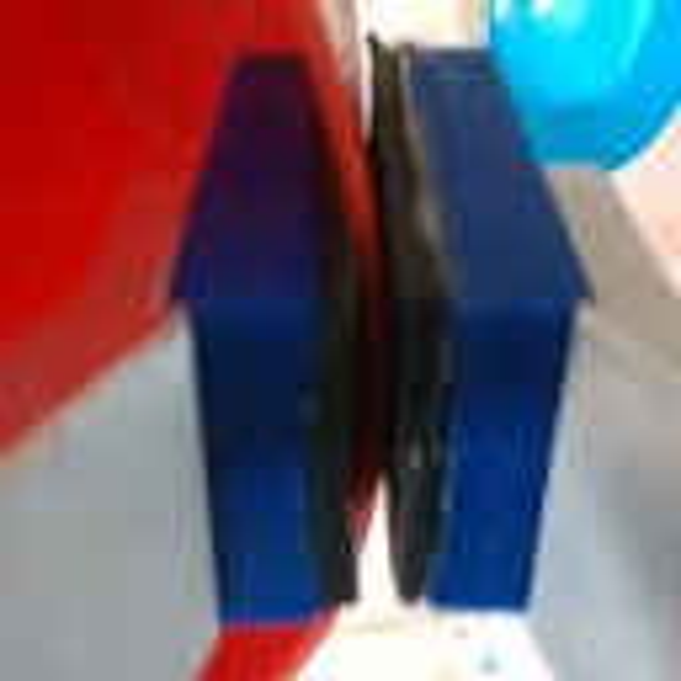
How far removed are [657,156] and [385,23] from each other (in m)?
0.176

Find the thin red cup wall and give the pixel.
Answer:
(109, 188)

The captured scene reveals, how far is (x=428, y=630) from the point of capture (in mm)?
477

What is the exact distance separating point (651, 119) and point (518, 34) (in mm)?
80

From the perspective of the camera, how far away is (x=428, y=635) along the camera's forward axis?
478 mm

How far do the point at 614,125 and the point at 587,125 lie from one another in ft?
0.046

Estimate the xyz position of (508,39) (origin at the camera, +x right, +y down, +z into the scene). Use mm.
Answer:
(93, -125, 369)

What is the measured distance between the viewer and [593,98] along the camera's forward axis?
38.2 cm

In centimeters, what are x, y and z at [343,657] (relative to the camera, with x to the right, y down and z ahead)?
(0.1, 17.5, 48.5)

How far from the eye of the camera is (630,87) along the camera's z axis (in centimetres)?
37.4

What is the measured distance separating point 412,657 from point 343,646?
5.2 cm

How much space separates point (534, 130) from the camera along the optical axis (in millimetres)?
372

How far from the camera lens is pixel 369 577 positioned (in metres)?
0.462

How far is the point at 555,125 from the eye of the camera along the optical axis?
1.234 feet

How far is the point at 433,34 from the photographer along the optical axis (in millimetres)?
368
